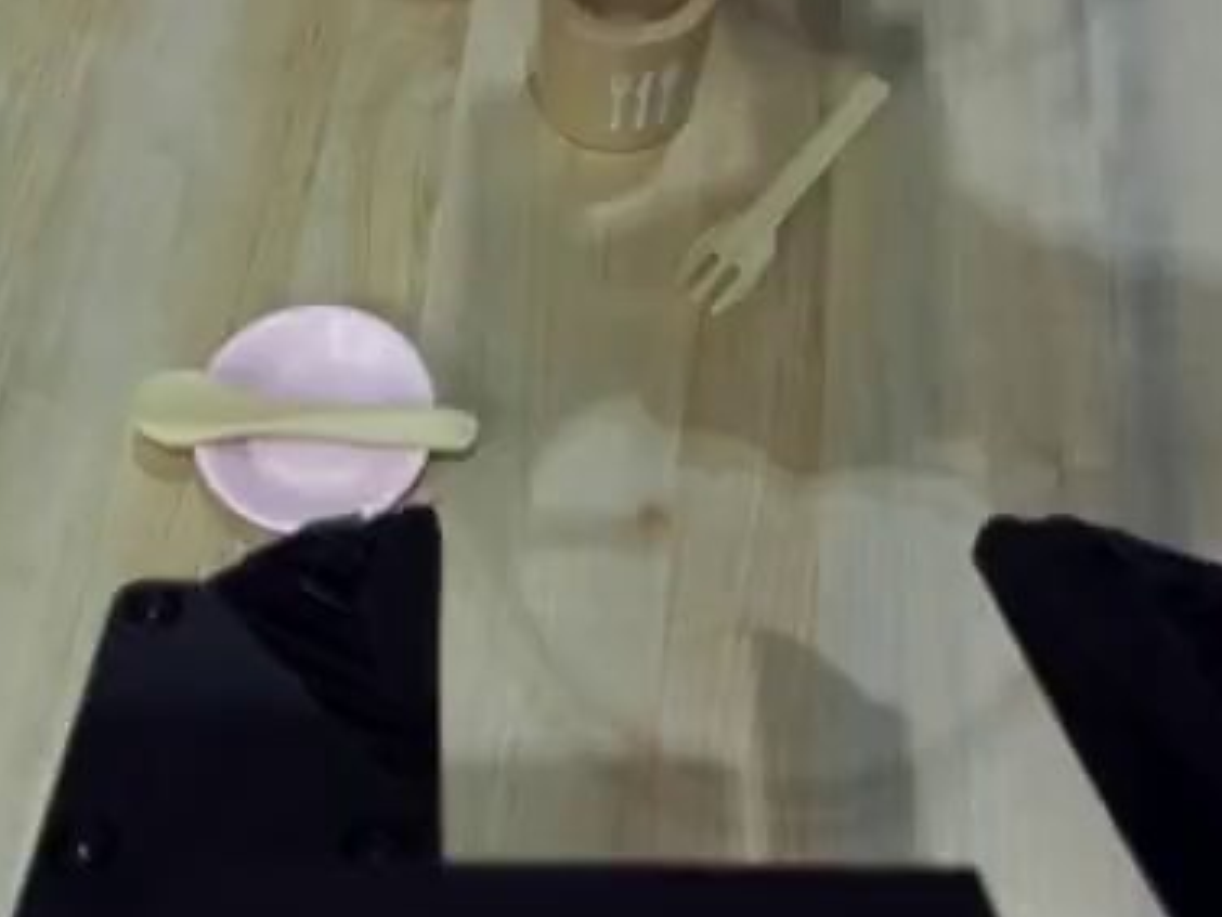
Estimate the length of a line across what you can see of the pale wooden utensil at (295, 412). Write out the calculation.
True size ≈ 10.9 cm
Edge pixels: (131, 410), (472, 415)
Size in the image = √((472 - 131)² + (415 - 410)²) = 341 px
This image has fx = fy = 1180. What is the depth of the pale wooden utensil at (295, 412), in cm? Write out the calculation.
Depth = focal length × true size / size in the image = 1180 × 10.9 / 341 = 37.7 cm
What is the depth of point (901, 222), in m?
0.412
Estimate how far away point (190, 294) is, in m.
0.413
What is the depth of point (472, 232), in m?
0.417
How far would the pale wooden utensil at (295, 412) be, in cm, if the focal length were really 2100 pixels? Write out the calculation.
Depth = focal length × true size / size in the image = 2100 × 10.9 / 341 = 67.1 cm
